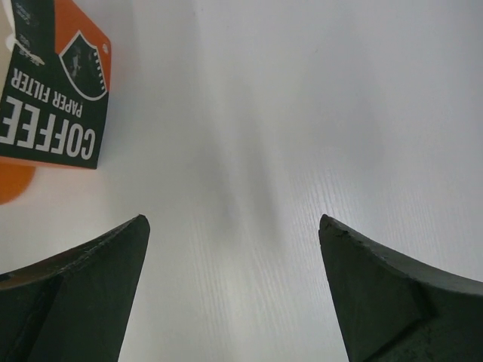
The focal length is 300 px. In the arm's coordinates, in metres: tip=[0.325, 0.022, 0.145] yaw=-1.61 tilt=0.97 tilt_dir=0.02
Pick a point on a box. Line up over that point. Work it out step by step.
Box: pixel (54, 52)
Where the gripper would land: (247, 217)
Error right in the image ≈ -0.134 m
Error up in the image ≈ 0.117 m
Image right, in the arm's axes = (cos(yaw), sin(yaw)) = (cos(-1.61), sin(-1.61)) = (-0.039, -0.999)
Image up, in the arm's axes = (-sin(yaw), cos(yaw)) = (0.999, -0.039)
Move = error right · image right + error up · image up = -0.134 · (-0.039, -0.999) + 0.117 · (0.999, -0.039) = (0.122, 0.129) m
New position = tip + move = (0.325, 0.022) + (0.122, 0.129) = (0.447, 0.151) m
Distance to move = √(0.122² + 0.129²) = 0.178 m
Lined up before moving (within 0.02 m)? 0.178 ≥ 0.02, so no
